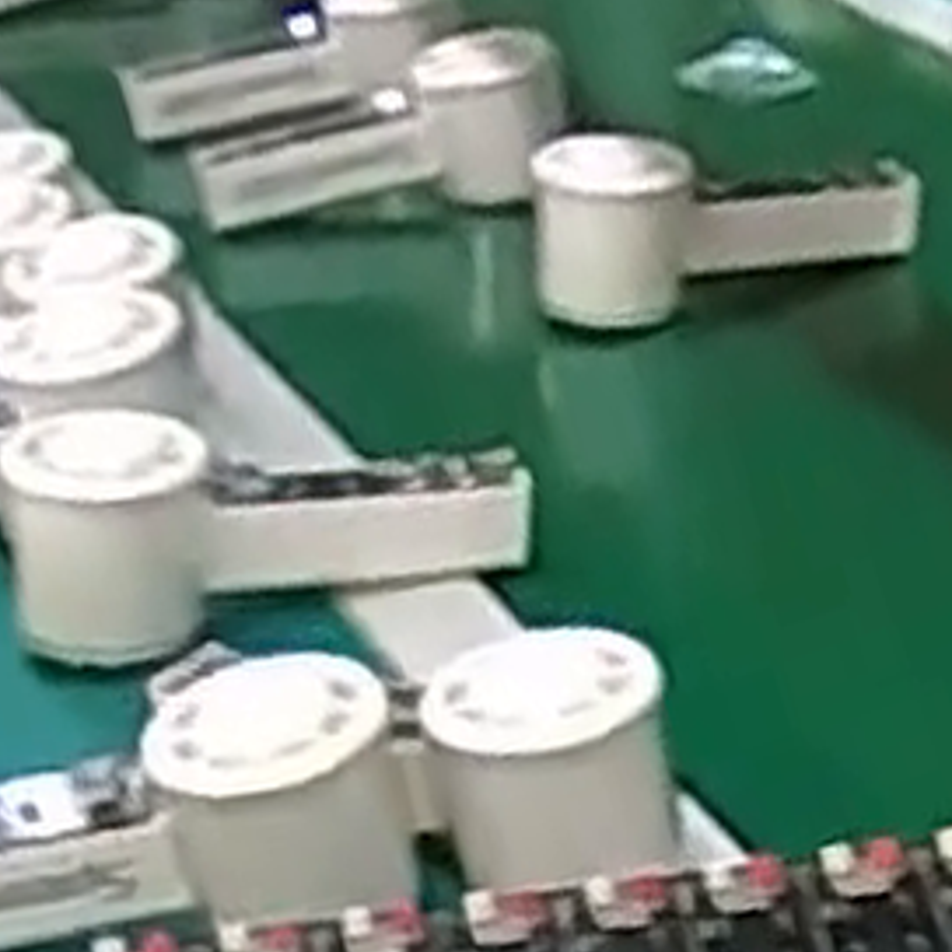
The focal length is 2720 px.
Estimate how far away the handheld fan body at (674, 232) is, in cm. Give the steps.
Endpoints: (535, 232), (919, 232)
Physical span ≈ 14.3 cm
Apparent span = 919 − 535 = 384 px
Depth = focal length × physical span / apparent span = 2720 × 14.3 / 384 = 101.3 cm
